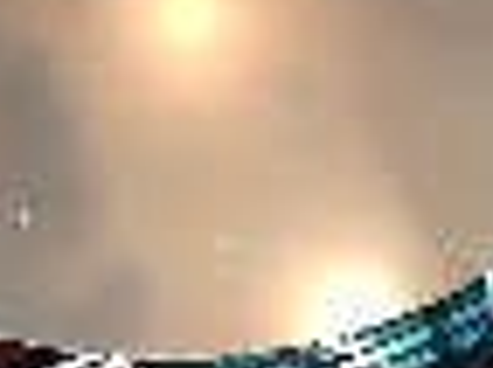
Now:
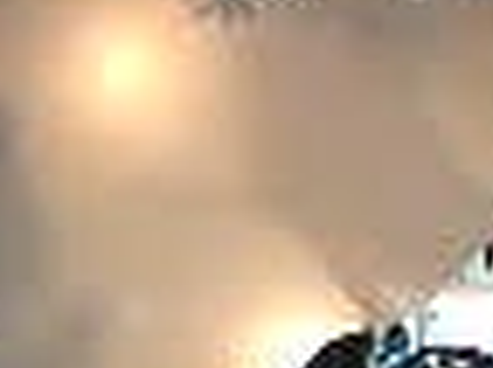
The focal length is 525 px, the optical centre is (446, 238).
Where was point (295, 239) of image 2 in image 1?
[392, 174]
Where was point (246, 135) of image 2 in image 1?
[348, 59]
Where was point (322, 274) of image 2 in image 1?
[417, 213]
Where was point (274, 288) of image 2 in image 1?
[367, 224]
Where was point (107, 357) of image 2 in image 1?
[187, 289]
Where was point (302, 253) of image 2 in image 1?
[398, 190]
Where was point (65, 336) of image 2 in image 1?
[143, 265]
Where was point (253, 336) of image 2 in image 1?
[342, 275]
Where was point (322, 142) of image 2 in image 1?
[426, 73]
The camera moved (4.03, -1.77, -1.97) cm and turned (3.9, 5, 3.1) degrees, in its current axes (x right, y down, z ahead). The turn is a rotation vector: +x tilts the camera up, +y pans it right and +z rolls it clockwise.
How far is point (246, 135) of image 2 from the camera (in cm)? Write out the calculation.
In image 1: (348, 59)
Lens distortion: too large to triangulate
Depth by eye ≈ 34.3 cm
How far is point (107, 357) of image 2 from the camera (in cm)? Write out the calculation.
In image 1: (187, 289)
Lens distortion: too large to triangulate
Depth by eye ≈ 29.8 cm
